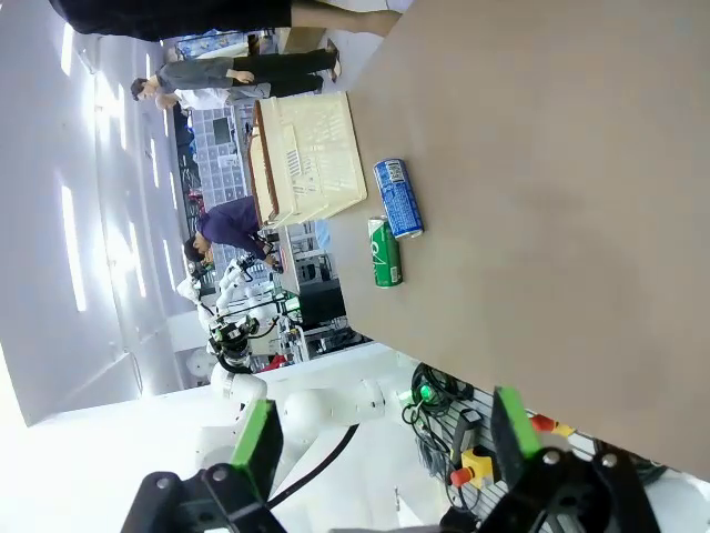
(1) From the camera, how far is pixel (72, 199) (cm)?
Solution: 286.5cm, roughly.
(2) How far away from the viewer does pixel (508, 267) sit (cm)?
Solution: Around 44.1cm.
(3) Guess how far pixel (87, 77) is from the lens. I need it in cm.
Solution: 332.7cm from the camera.
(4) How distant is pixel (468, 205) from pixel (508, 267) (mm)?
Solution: Best guess: 101mm.
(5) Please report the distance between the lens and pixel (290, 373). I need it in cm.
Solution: Somewhere near 191.6cm.
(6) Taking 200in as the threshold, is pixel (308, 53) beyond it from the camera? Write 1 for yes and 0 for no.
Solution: 0
